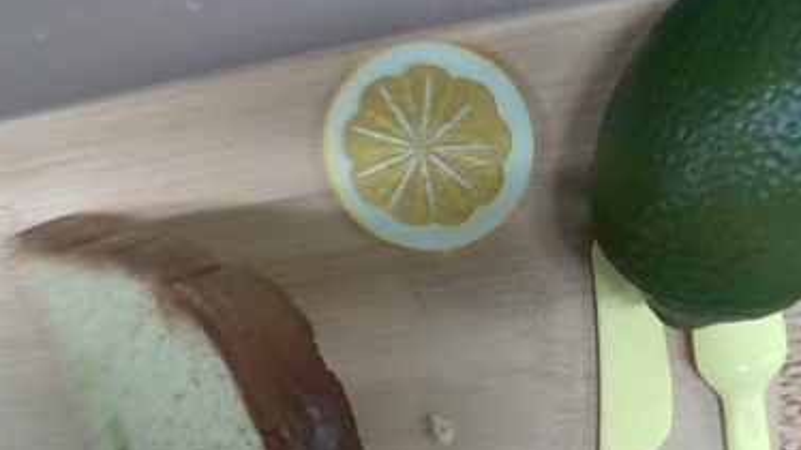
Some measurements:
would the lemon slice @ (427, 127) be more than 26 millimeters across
Yes.
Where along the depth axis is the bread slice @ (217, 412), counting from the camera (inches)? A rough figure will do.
6
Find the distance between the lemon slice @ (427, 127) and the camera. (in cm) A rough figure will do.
23
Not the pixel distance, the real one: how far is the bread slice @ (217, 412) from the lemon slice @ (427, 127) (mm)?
109
